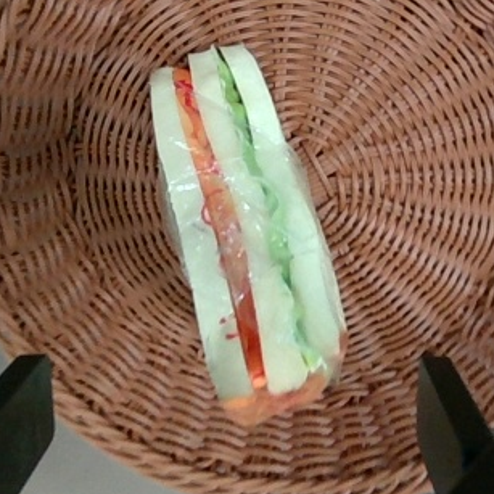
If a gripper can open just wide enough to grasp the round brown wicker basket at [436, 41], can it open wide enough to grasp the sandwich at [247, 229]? Yes.
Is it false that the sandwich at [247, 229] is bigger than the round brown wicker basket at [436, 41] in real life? Yes.
